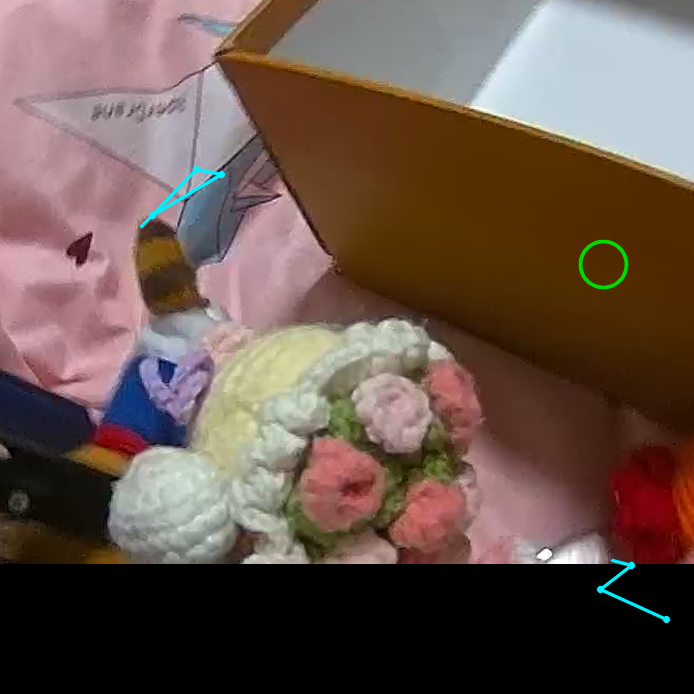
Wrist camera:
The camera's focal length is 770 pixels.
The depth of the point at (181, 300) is 222 mm.
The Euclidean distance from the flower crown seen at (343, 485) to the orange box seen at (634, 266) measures 93 mm.
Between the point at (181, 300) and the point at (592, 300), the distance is 113 mm.
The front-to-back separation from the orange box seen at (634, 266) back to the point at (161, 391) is 30 mm.
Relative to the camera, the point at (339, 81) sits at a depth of 187 mm.
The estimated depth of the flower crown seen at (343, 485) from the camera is 126 mm.
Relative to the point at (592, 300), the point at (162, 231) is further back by 37 mm.
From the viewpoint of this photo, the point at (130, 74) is 306 mm away.
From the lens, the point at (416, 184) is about 208 mm away.
